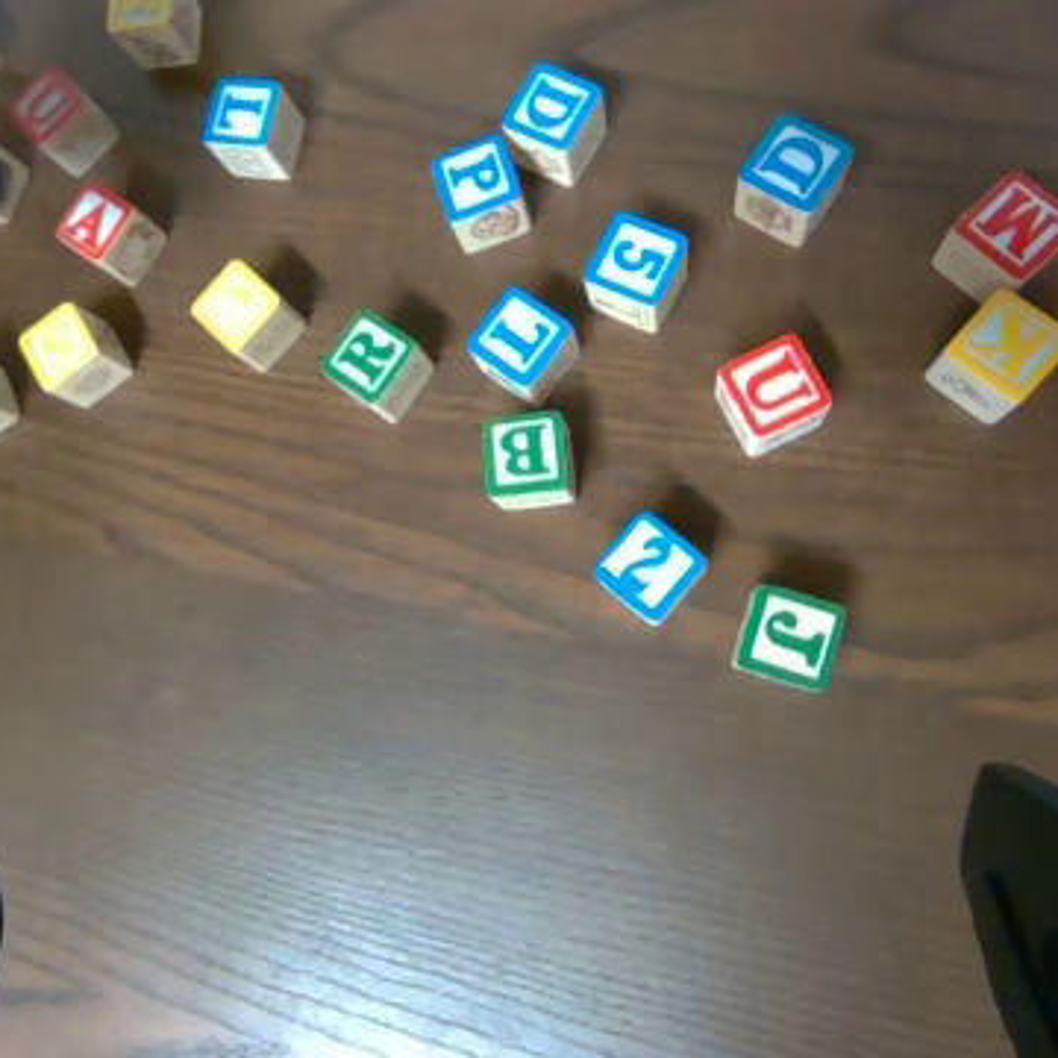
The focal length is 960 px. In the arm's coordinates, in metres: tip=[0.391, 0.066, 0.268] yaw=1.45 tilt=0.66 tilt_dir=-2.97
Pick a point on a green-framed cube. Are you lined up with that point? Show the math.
Green-framed cube: at (792, 633)
Going straight down, the gripper lands at: (609, 761)
Error right in the picture ≈ 0.064 m
Error up in the picture ≈ 0.044 m
Picture right, in the arm's axes = (cos(yaw), sin(yaw)) = (cos(1.45), sin(1.45)) = (0.121, 0.993)
Picture up, in the arm's axes = (-sin(yaw), cos(yaw)) = (-0.993, 0.121)
Move = error right × picture right + error up × picture up = 0.064 × (0.121, 0.993) + 0.044 × (-0.993, 0.121) = (-0.036, 0.069) m
New position = tip + move = (0.391, 0.066) + (-0.036, 0.069) = (0.355, 0.135) m
Distance to move = √((-0.036)² + 0.069²) = 0.078 m
Lined up (within 0.02 m)? 0.078 ≥ 0.02, so no
